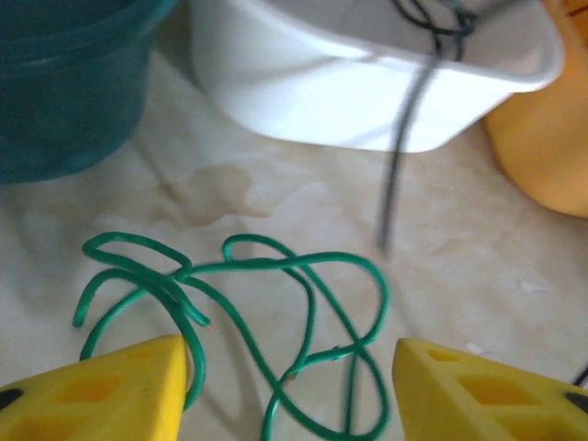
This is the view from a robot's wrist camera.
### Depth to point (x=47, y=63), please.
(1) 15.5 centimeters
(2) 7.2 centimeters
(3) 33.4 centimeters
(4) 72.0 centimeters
2

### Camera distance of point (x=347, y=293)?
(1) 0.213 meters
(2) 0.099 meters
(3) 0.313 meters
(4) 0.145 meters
4

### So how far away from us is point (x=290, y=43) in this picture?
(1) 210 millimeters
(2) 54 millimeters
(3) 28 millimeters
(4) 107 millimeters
4

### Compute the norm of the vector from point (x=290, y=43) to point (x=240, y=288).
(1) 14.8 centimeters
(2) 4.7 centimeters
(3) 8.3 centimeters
3

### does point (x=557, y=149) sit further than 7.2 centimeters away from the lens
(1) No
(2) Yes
2

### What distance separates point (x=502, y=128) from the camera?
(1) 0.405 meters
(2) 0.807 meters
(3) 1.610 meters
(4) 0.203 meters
4

